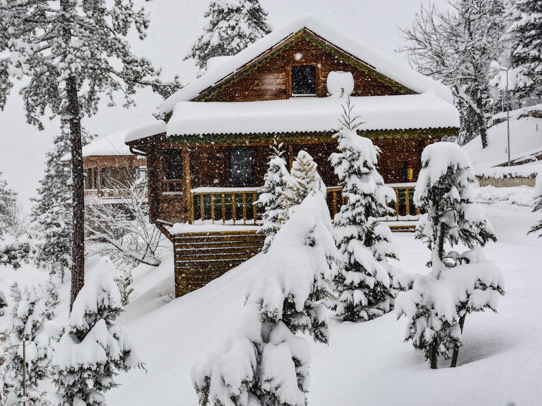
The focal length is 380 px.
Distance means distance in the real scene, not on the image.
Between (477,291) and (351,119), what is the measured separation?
900 cm

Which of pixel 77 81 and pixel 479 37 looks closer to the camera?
pixel 77 81

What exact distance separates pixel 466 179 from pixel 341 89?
10.4 meters

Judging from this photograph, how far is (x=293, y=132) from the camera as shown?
39.9ft

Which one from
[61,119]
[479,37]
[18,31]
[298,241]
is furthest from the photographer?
[479,37]

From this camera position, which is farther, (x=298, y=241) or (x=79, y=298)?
(x=79, y=298)

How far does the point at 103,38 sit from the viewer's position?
12.2 meters

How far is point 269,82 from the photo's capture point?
14.4m

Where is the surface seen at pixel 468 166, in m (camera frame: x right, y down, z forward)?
(2.24, -0.41, 4.31)

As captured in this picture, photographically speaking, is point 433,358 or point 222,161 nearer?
point 433,358

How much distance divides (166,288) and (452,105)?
13555 millimetres

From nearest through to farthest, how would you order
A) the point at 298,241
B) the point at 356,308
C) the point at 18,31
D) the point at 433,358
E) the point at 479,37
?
1. the point at 298,241
2. the point at 433,358
3. the point at 356,308
4. the point at 18,31
5. the point at 479,37

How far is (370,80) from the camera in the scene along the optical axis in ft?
47.0

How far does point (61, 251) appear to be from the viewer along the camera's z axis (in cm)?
3012

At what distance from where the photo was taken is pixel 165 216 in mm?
14723

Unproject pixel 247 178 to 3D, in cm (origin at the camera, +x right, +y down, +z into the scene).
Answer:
(-96, -100, 1532)

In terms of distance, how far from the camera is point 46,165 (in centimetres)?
3169

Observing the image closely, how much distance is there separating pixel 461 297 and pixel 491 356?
80cm

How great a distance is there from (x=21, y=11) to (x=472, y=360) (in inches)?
558

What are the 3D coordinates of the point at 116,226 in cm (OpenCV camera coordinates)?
(-824, 124, 2001)

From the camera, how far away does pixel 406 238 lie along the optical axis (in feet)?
35.7

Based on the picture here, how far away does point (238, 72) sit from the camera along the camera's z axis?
1373 centimetres

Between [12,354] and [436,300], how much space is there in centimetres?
724
